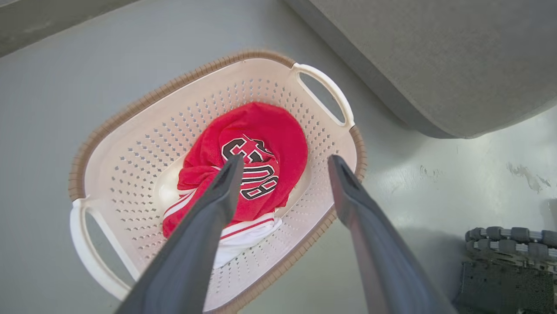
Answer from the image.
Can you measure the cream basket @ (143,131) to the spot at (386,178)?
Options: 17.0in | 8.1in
17.0in

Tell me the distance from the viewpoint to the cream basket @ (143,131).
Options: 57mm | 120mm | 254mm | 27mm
254mm

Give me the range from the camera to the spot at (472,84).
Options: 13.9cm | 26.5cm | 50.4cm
26.5cm

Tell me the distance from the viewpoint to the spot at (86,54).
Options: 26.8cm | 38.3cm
38.3cm

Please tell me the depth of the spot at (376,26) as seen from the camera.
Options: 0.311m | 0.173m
0.311m

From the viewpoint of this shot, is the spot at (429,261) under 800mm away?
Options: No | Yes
Yes

